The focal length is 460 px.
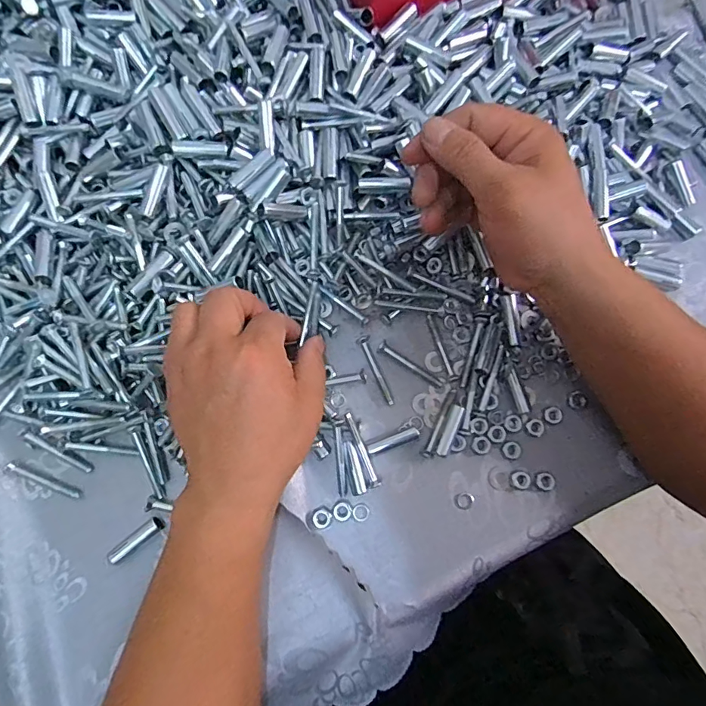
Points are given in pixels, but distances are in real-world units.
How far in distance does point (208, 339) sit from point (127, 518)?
0.16 m

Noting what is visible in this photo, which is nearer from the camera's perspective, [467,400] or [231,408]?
[231,408]

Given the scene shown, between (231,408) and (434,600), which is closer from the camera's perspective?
(231,408)

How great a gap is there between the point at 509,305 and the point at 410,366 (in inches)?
3.44

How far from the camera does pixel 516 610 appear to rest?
1.500 ft

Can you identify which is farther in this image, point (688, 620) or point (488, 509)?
point (688, 620)

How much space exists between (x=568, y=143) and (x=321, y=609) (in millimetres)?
395

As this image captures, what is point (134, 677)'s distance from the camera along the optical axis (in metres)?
0.25

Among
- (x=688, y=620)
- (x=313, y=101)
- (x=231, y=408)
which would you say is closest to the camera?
(x=231, y=408)

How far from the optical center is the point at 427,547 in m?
0.33

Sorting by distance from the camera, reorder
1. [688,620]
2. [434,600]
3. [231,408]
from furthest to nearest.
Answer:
[688,620], [434,600], [231,408]

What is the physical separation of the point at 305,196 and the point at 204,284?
102mm

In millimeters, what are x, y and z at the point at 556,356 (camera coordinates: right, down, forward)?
(156, 3, 354)

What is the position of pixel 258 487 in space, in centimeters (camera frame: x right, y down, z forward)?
(-5.3, 7.5, 25.9)

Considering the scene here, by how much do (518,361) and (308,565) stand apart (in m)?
0.22

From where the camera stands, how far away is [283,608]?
0.32m

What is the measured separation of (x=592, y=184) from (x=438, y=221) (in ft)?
0.47

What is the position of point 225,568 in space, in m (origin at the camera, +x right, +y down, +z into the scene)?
(-0.069, 0.117, 0.251)

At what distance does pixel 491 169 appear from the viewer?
251mm

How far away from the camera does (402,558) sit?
32.9cm

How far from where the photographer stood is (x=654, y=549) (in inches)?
40.28

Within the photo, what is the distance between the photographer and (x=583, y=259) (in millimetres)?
261

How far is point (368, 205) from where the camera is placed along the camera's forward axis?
36.6 cm
